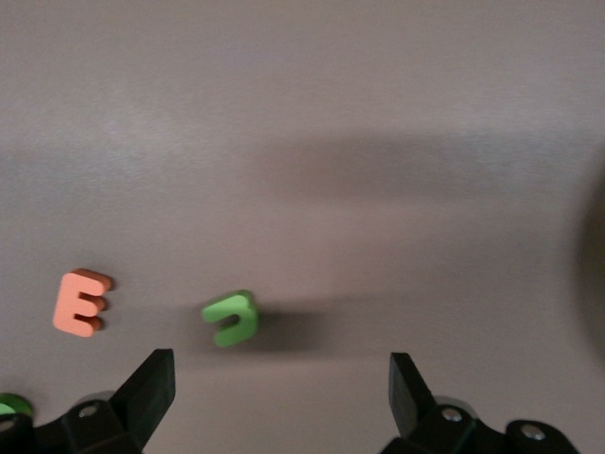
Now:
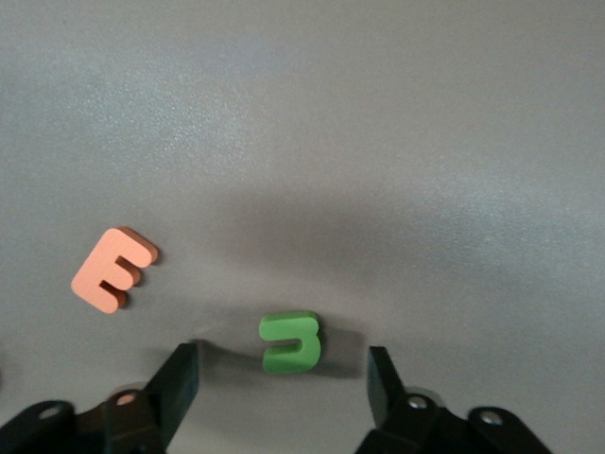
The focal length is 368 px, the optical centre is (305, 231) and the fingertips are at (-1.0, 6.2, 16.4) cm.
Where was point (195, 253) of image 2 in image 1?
[140, 273]
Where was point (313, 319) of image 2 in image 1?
[241, 295]
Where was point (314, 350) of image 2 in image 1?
[251, 320]
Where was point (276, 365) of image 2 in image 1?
[225, 339]
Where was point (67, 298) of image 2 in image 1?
[54, 334]
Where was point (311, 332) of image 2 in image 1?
[243, 306]
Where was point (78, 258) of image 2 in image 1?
[53, 302]
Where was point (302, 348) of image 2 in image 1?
[241, 321]
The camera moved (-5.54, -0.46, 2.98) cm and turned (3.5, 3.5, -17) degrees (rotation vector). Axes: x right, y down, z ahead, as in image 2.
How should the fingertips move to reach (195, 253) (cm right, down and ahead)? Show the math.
Match in image 1: (140, 273)
Lens distortion: small
Without the rotation = (140, 273) rotated by (-3.5, -3.5, 17) degrees = (103, 242)
Shift in x = 103 - 195 = -92 px
Pixels from centre = 103 - 305 = -202 px
Depth = (focal length * move right - pixels from centre * move ahead) / shift = (368 * (-5.54) - (-202) * 2.98) / (-92) = (-2038.72 - (-601.96)) / (-92) = -1436.76 / (-92) = 15.6 cm
Right of the camera = (x - centre x) * depth / focal length = (195 - 305) * 15.6 / 368 = -4.7 cm
Down from the camera = (y - centre y) * depth / focal length = (253 - 231) * 15.6 / 368 = 0.9 cm
Offset = (right, down, depth) - fingertips = (-4.7, 0.9, 15.6) - (-1.0, 6.2, 16.4) = (-3.7, -5.3, -0.8) cm
Between the fingers? no
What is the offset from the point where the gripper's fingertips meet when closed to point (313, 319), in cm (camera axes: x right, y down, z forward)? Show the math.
Match in image 1: (241, 295)
Lens distortion: small
Without the rotation = (241, 295) rotated by (-3.5, -3.5, 17) degrees = (197, 294)
Shift in x = 197 - 313 = -116 px
Pixels from centre = 197 - 305 = -108 px
Depth = (focal length * move right - pixels from centre * move ahead) / shift = (368 * (-5.54) - (-108) * 2.98) / (-116) = (-2038.72 - (-321.84)) / (-116) = -1716.88 / (-116) = 14.8 cm
Right of the camera = (x - centre x) * depth / focal length = (313 - 305) * 14.8 / 368 = 0.3 cm
Down from the camera = (y - centre y) * depth / focal length = (319 - 231) * 14.8 / 368 = 3.5 cm
Offset = (right, down, depth) - fingertips = (0.3, 3.5, 14.8) - (-1.0, 6.2, 16.4) = (1.3, -2.7, -1.6) cm
Between the fingers? no
